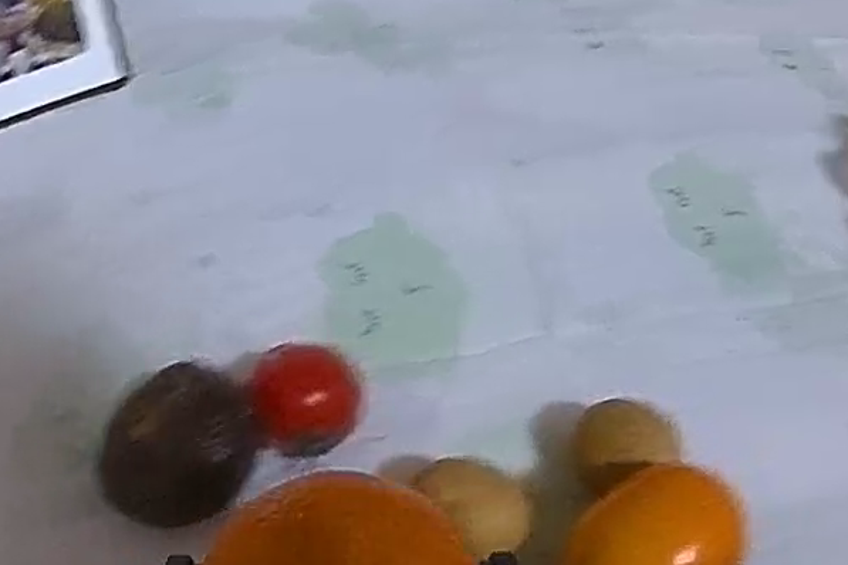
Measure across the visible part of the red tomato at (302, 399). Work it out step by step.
Real size: about 2.8 cm
Edges: (255, 415), (361, 380)
Apparent size = sqrt((361 - 255)^2 + (415 - 380)^2) = 112 px
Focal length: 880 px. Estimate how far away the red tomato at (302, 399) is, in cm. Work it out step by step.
Depth = focal length * real size / apparent size = 880 * 2.8 / 112 = 22.0 cm
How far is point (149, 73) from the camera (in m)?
0.376
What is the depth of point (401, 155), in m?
0.320
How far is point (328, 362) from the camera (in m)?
0.217
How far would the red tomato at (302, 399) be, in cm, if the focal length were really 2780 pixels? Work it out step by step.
Depth = focal length * real size / apparent size = 2780 * 2.8 / 112 = 69.5 cm
